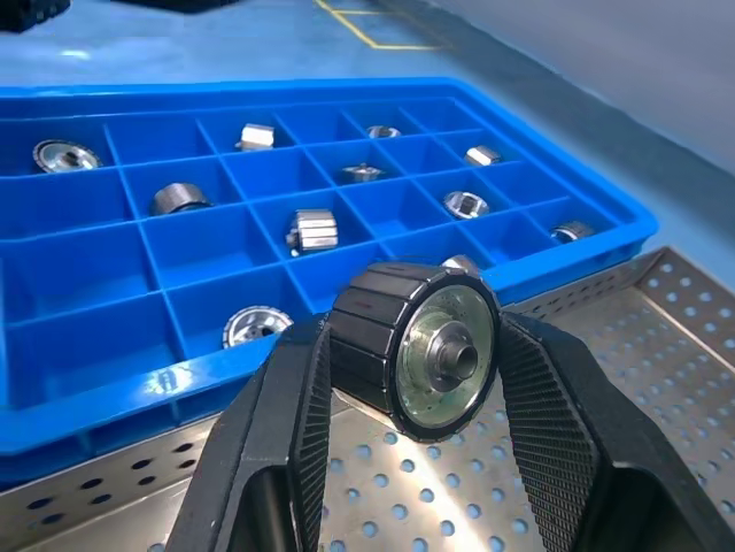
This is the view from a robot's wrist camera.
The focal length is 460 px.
**Question:** Which sits in front relative to the camera, the roller at pixel [416, 350] or point [149, 308]?
**Answer:** the roller at pixel [416, 350]

**Question:** Where along the depth axis is point [83, 144], counting from the camera?
**Answer:** roughly 28.7 centimeters

**Question:** checking depth order, point [423, 392] or point [311, 125] nearer the camera?
**Answer:** point [423, 392]

